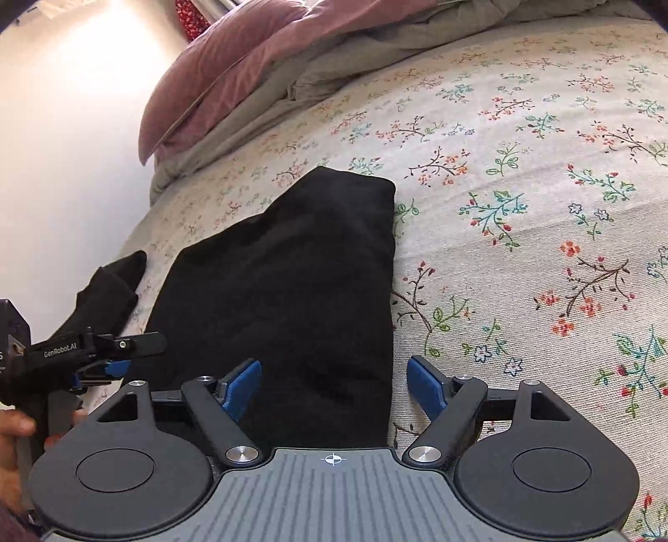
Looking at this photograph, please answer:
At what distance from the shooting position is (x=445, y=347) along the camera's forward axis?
0.149 metres

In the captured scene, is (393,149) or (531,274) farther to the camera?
(393,149)

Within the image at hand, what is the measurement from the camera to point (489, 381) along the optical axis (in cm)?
12.7

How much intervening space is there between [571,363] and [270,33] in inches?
29.30

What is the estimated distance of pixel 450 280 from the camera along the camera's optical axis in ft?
0.552

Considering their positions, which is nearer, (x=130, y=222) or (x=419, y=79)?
(x=419, y=79)

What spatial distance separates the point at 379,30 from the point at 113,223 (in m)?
1.431

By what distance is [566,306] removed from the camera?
121mm

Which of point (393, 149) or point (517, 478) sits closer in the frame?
point (517, 478)

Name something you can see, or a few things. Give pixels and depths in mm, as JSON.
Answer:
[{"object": "floral sheet", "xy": [543, 209], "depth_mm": 153}]

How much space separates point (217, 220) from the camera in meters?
0.437

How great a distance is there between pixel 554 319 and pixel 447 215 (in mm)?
101

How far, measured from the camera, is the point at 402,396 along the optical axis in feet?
0.482

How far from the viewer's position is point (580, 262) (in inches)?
4.94

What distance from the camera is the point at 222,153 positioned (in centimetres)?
69.3

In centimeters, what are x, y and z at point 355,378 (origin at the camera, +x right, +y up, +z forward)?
(1.0, -4.4, 14.9)

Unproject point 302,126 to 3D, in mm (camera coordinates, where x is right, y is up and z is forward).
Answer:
(-57, 275, 474)

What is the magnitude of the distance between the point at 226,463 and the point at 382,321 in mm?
117
